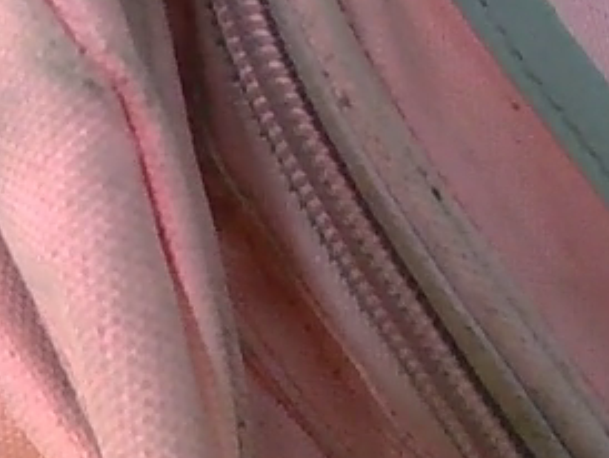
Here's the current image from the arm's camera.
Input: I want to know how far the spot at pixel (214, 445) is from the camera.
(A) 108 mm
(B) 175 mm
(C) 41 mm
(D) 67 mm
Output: (D) 67 mm
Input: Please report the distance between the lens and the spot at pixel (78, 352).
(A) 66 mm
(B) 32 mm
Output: (A) 66 mm
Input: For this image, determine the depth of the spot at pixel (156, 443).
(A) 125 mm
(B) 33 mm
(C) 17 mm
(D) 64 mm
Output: (D) 64 mm
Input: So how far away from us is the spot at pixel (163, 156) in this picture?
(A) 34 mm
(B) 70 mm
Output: (B) 70 mm
